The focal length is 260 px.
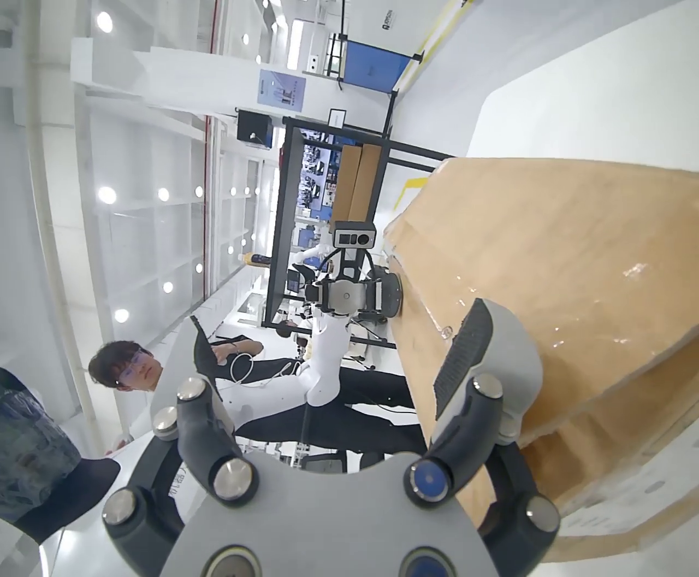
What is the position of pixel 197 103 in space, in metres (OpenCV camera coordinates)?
(-1.952, -2.427, 3.394)

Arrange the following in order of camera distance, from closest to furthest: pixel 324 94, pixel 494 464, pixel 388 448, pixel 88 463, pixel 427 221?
pixel 494 464 < pixel 427 221 < pixel 88 463 < pixel 388 448 < pixel 324 94

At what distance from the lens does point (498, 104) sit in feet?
1.661

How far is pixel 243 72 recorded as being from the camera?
3.269 meters

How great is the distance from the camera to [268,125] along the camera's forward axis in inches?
135.11

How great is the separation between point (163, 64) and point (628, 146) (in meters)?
4.826

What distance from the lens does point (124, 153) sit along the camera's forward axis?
3.624 m

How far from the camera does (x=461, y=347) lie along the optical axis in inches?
3.63

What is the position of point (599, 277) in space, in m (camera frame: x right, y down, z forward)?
(0.115, -0.004, 0.115)

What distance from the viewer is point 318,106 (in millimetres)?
3399

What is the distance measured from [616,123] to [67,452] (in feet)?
2.791

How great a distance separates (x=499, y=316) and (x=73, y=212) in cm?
461.2

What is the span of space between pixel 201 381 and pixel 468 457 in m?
0.076

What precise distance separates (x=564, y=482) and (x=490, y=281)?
113mm

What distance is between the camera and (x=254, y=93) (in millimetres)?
3350

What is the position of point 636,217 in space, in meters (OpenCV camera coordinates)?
(0.127, -0.030, 0.107)

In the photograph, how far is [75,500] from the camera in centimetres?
34.0

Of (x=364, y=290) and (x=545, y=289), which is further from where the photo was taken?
(x=364, y=290)

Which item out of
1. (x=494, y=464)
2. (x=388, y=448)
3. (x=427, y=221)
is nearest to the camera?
(x=494, y=464)

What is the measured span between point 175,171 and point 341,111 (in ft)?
10.792

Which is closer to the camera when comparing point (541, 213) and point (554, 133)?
point (541, 213)

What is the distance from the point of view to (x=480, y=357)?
0.081 metres

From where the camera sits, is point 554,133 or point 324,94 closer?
point 554,133
